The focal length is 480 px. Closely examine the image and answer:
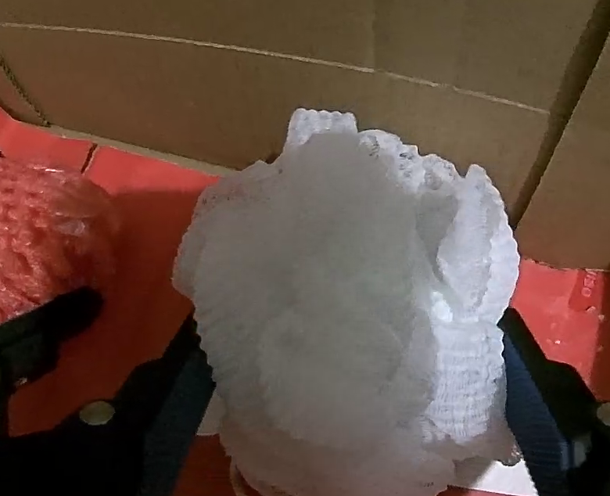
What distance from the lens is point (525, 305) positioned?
0.493ft

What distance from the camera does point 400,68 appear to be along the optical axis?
0.340ft

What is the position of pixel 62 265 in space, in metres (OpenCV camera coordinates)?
(-0.073, 0.007, 0.133)

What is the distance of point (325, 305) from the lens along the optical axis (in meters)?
0.091

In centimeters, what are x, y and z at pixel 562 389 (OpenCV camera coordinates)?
(4.8, 2.8, 8.0)

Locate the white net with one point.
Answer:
(346, 319)

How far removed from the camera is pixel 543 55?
8.4 cm

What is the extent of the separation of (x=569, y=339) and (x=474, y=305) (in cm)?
7.8

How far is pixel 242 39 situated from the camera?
0.113 metres

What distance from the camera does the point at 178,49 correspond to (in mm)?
124

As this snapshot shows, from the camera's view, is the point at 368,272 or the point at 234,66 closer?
the point at 368,272

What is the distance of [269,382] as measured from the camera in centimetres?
9.7

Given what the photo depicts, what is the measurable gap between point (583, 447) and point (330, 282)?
55 millimetres

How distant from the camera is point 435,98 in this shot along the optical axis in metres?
0.108

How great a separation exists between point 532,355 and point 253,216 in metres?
0.066

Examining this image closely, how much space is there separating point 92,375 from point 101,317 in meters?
0.022

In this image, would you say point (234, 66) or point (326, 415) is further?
point (234, 66)
